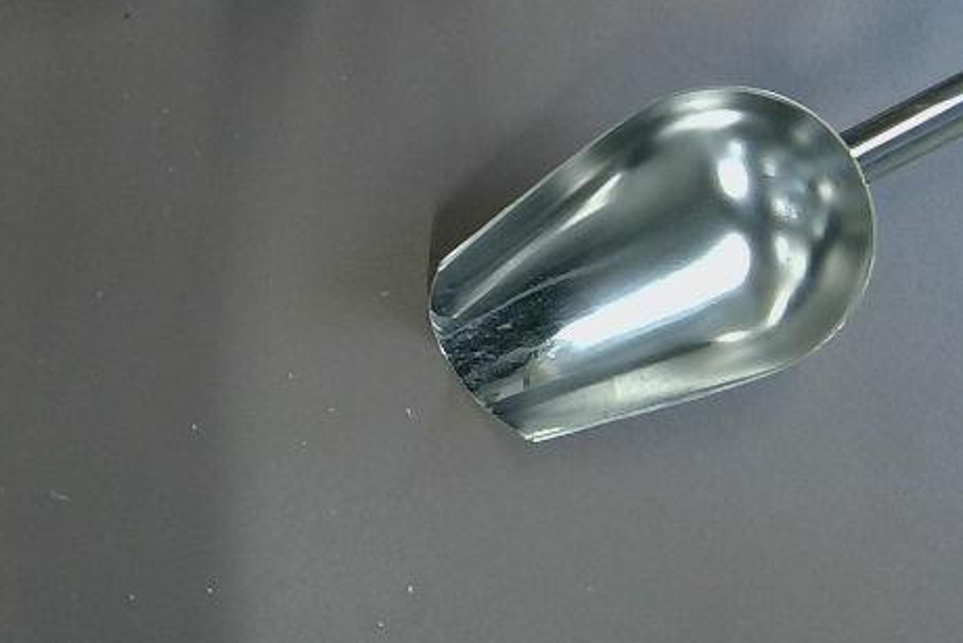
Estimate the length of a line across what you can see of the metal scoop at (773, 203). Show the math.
Physical size ≈ 9.6 cm
Edges: (735, 87), (820, 344)
Size in the image = sqrt((820 - 735)^2 + (344 - 87)^2) = 271 px
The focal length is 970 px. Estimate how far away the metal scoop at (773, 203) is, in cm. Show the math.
Depth = focal length * physical size / size in the image = 970 * 9.6 / 271 = 34.4 cm
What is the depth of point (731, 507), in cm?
38.2
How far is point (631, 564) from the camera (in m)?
0.378
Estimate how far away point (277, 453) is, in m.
0.370
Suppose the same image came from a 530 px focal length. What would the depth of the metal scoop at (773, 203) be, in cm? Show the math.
Depth = focal length * physical size / size in the image = 530 * 9.6 / 271 = 18.8 cm
